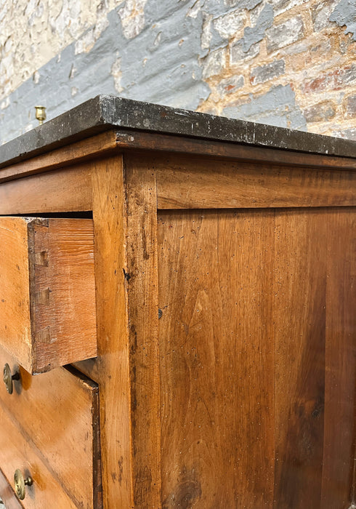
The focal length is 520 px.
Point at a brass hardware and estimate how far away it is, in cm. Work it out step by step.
Pixel: (21, 483)
Edges: (18, 468), (22, 499)
Apparent size = sqrt((22 - 18)**2 + (499 - 468)**2) = 31 px
Actual size ~ 4.3 cm
Depth = focal length * actual size / apparent size = 520 * 4.3 / 31 = 72.1 cm
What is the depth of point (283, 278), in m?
0.67
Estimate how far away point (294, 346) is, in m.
0.70
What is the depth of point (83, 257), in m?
0.54
